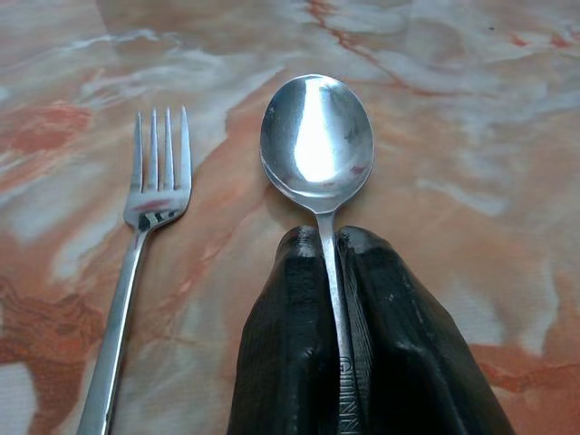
Looking through the camera, the spot at pixel (189,47) is about 9 inches away.
Going straight from the spot at pixel (189,47) to the spot at pixel (524,357) covers 9 inches.
Measured from the camera, the closer of the spot at pixel (524,357) and the spot at pixel (560,114) is the spot at pixel (524,357).
Of the spot at pixel (524,250) and the spot at pixel (220,181), the one farther from the camera is the spot at pixel (220,181).
The spot at pixel (472,314) appears at a camera distance of 4 inches.
The range from the camera to the spot at pixel (323,240) is 4 inches.
